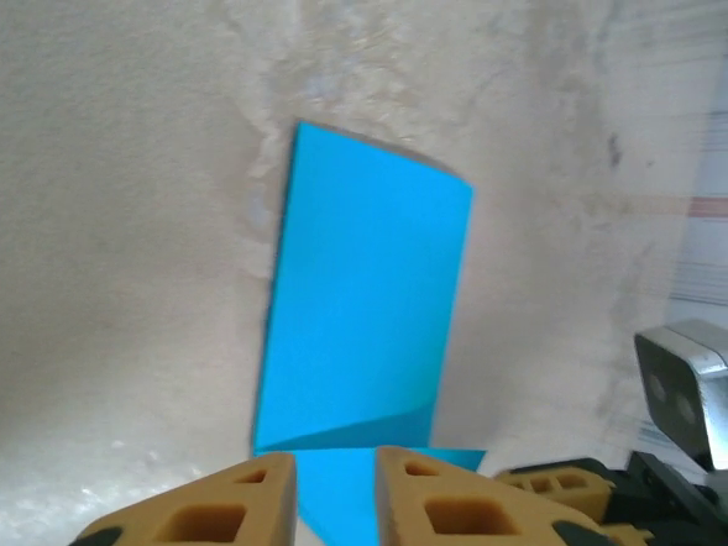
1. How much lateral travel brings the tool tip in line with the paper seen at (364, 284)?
0.011 m to the right.
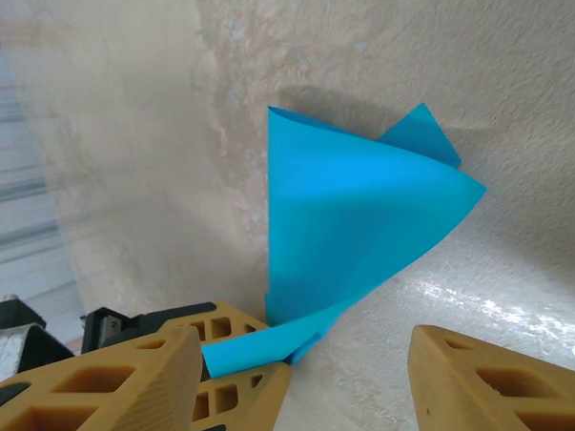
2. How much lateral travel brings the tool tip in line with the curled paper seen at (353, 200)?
0.016 m to the right.
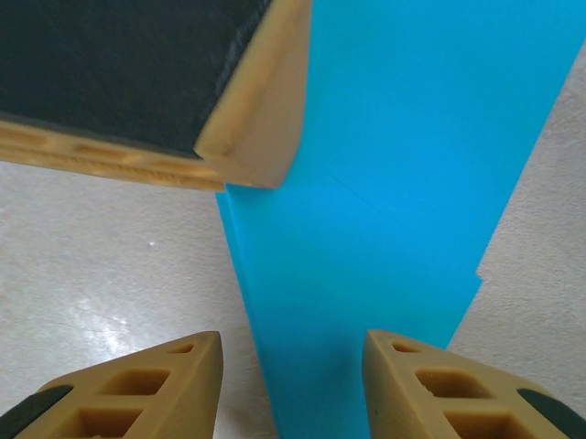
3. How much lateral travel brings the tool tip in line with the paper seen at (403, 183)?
0.034 m to the right.
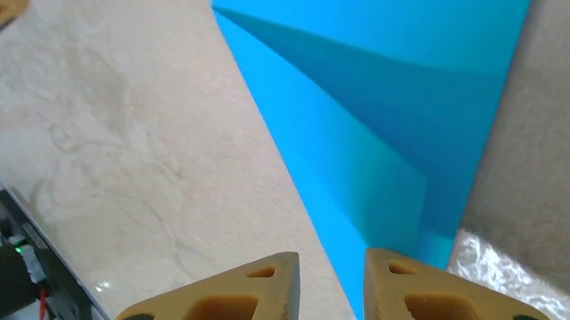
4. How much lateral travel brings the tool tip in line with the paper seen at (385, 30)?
0.012 m to the right.
